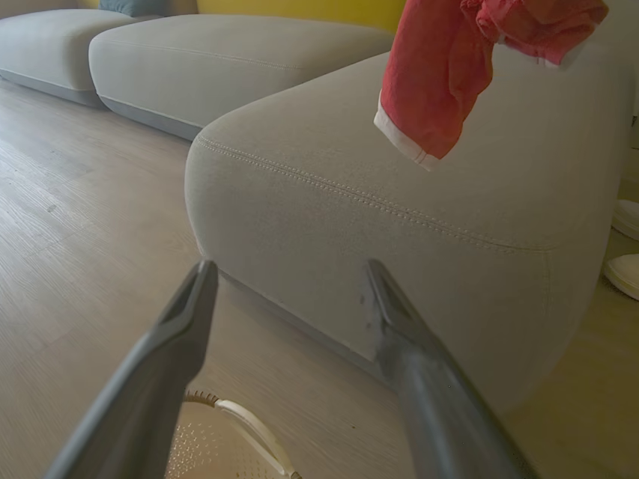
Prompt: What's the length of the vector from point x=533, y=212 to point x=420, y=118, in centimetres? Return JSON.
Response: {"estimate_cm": 16.3}

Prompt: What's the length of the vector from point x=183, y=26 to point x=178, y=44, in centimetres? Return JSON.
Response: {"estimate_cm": 21.3}

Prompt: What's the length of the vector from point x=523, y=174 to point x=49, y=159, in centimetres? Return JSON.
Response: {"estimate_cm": 144.6}

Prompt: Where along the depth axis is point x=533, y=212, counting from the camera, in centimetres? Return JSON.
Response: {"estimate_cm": 36.6}

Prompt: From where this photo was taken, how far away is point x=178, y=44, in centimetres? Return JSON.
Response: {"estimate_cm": 107.9}

